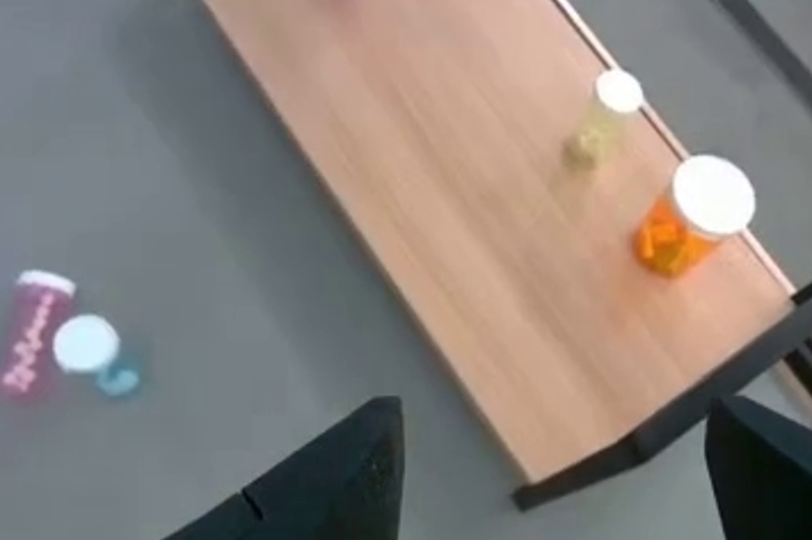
1. Could you tell me how far to the left or right the pink bottle at (42, 289) is from the fingers? Answer in a sentence.
Measured sideways from the fingers, the position of the pink bottle at (42, 289) is 10 inches left.
2. teleop check: sideways distance from claw to the white cap at (714, 195)? Answer in a sentence.
Taken left-right from the claw, the white cap at (714, 195) is located 4 inches right.
3. how far ahead of the gripper tips is the white cap at (714, 195) along its axis
Answer in a sentence.
In the gripper's forward direction, the gap from the tips to the white cap at (714, 195) measures 11 inches.
